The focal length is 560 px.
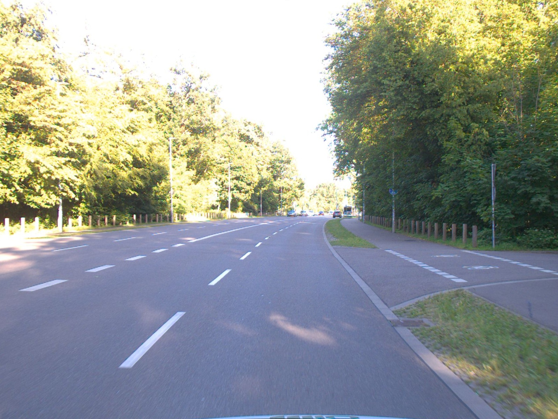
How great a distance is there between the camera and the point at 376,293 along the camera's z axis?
10.5 m

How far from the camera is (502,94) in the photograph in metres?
28.8

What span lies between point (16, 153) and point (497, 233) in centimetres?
2441

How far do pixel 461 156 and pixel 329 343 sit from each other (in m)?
19.9

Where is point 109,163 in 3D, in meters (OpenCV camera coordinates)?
(-12.13, -3.15, 40.41)

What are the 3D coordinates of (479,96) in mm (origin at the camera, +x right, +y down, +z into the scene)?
(9655, -5157, 26946)

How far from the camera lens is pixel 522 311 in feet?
27.3

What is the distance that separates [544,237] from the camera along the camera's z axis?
2127 centimetres

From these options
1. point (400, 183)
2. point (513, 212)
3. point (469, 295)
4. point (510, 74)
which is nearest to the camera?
point (469, 295)

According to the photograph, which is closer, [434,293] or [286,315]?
[286,315]

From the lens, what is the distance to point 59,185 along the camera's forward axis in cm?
3273

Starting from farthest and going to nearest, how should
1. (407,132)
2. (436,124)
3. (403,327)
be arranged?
(407,132) → (436,124) → (403,327)

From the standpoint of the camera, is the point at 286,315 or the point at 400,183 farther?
the point at 400,183

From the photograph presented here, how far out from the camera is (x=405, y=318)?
8.14 meters

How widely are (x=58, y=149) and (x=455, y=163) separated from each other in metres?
20.7

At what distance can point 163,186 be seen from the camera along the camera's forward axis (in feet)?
185

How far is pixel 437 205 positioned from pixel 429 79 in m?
6.79

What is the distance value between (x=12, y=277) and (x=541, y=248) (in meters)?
18.0

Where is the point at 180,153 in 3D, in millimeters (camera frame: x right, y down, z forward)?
(-13081, -7108, 75268)

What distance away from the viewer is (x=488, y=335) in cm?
685

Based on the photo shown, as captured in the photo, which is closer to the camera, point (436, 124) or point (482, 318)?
point (482, 318)

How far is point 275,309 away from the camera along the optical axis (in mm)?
8750

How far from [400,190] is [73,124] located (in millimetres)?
20693
